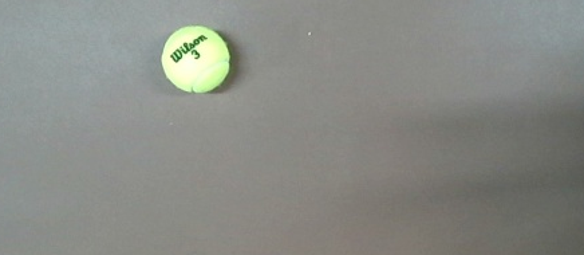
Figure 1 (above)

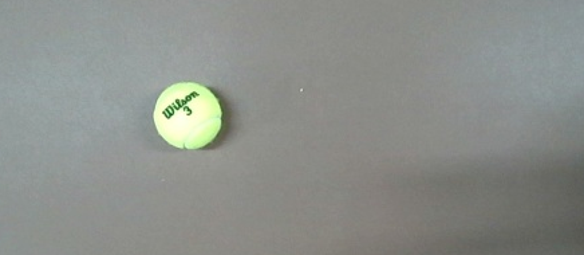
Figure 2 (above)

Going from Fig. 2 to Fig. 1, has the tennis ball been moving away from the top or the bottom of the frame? the bottom
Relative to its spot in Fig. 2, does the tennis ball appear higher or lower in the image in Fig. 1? higher
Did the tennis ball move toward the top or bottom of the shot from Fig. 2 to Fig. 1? top
